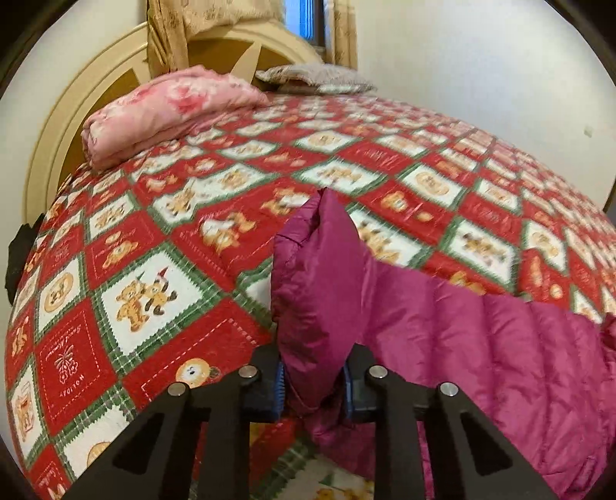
How far from the camera would you say the point at (238, 269) is, in mm? Digits only.
=> 160
How far from the camera would you say the point at (421, 327) is, in mm? Digits only.
=> 128
How far from the camera would you say the point at (192, 347) is, in mm? Digits only.
=> 119
How far from the camera would you say the point at (396, 309) is, in mm? Digits only.
=> 136
How far from the camera would you say the point at (364, 195) is, in mm? Digits only.
=> 247
How far from the camera would you say the point at (433, 118) is, in mm? Digits only.
=> 687
